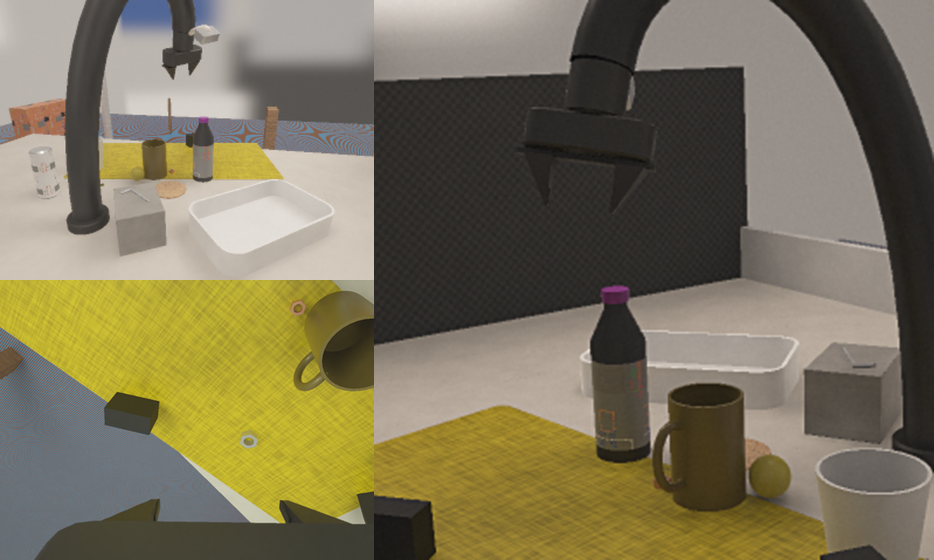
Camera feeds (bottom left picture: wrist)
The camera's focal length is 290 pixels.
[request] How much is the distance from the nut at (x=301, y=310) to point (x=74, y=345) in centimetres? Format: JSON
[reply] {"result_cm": 32.8}
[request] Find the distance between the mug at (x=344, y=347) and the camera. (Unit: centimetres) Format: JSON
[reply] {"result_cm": 37.2}
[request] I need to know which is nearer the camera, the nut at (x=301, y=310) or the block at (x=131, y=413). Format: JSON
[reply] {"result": "nut"}
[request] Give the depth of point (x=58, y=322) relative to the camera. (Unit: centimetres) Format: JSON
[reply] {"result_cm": 43.4}
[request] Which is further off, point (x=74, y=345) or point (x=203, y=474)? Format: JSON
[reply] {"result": "point (x=203, y=474)"}
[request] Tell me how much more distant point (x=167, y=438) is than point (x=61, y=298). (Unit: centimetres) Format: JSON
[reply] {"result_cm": 10.8}
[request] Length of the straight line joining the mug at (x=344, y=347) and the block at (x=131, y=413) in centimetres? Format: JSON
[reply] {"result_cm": 30.3}
